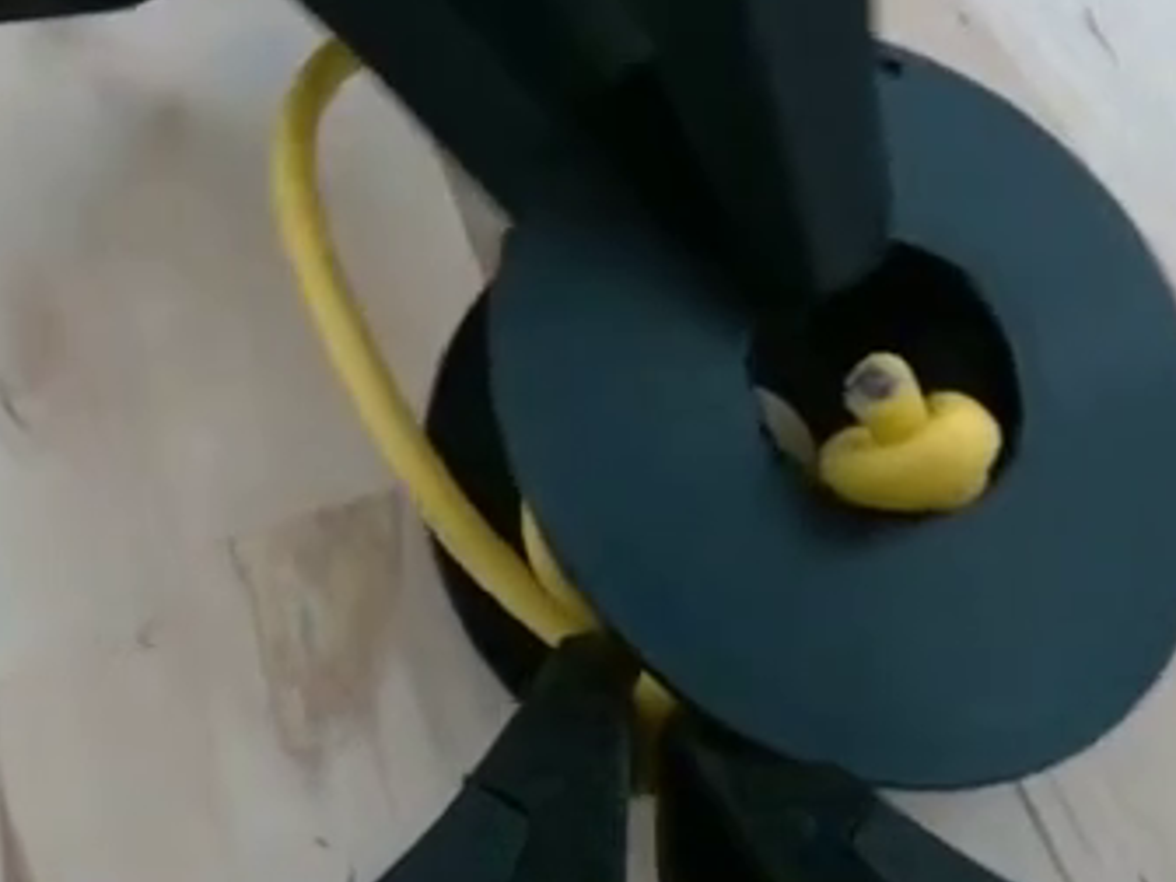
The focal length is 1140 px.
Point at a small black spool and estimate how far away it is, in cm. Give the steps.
Pixel: (929, 649)
Opposite edges: (627, 196), (1154, 678)
Size in the image = sqrt((1154 - 627)^2 + (678 - 196)^2) = 714 px
Real size ≈ 6.0 cm
Depth = focal length * real size / size in the image = 1140 * 6.0 / 714 = 9.6 cm
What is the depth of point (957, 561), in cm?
9.3
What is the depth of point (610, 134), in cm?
9.0
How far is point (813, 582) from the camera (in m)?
0.090
